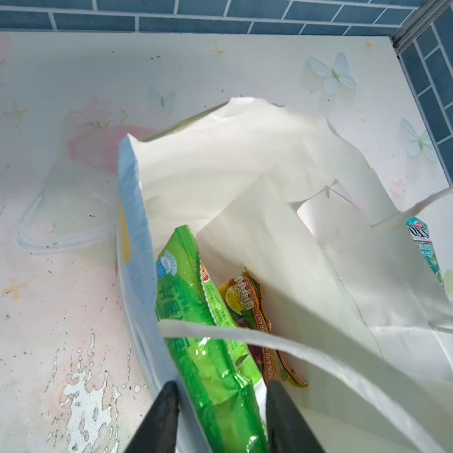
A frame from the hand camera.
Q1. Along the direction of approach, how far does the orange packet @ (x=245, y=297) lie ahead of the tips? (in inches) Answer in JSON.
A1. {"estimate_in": 7.6}

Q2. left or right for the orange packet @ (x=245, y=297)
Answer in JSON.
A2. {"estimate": "right"}

